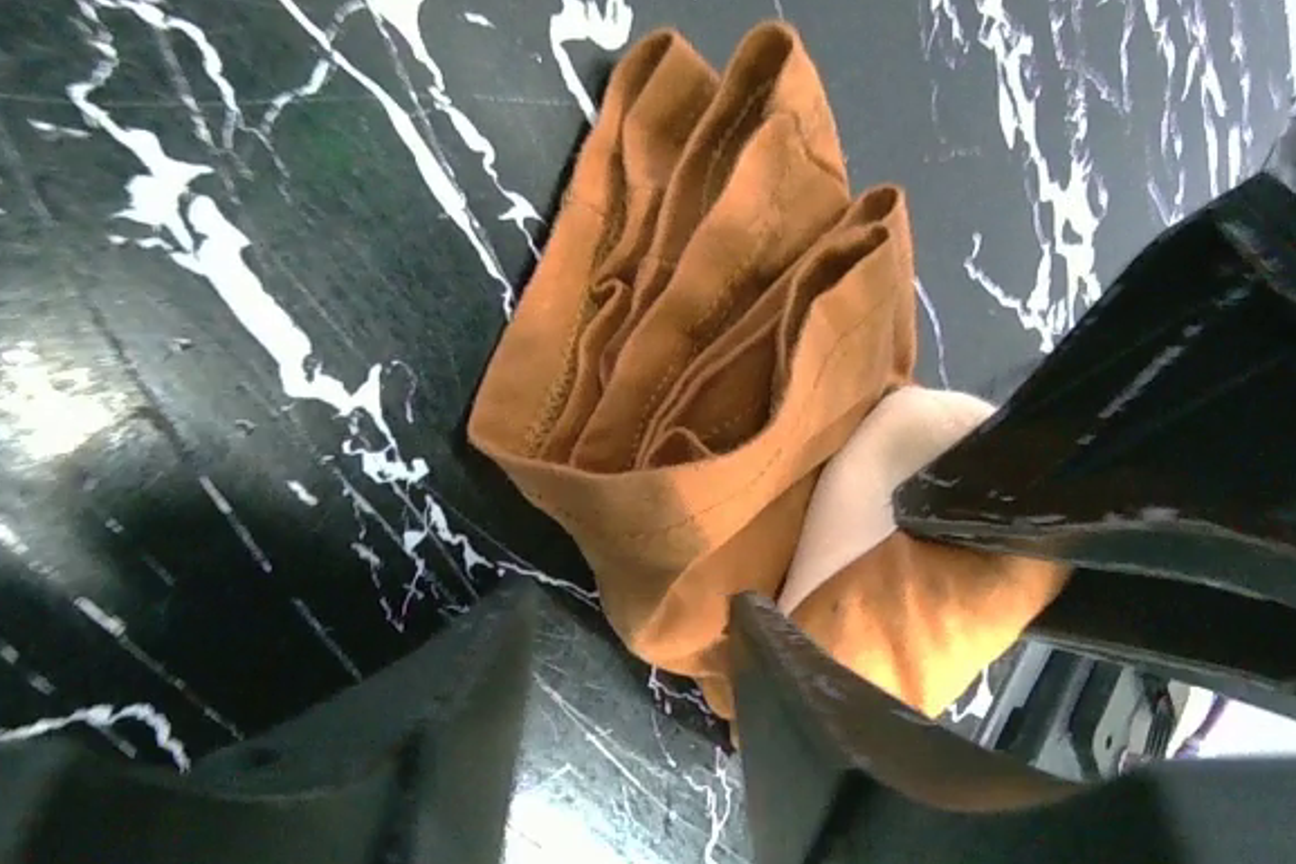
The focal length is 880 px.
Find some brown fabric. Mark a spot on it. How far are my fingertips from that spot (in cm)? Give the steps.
Where the fingertips would meet: at (623, 611), depth ≈ 14.9 cm
Brown fabric: at (713, 322), depth ≈ 15.9 cm
Ahead = object depth - fingertip depth = 15.9 - 14.9 = 1.0 cm
Right of the fingertips ≈ 1.6 cm
Down from the fingertips ≈ -5.1 cm
Straight-line distance = √(ahead² + right² + down²) = √(1.0² + 1.6² + (-5.1)²) = 5.4 cm
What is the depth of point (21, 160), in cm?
10.1
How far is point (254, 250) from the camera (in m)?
0.119
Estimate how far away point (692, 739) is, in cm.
18.7
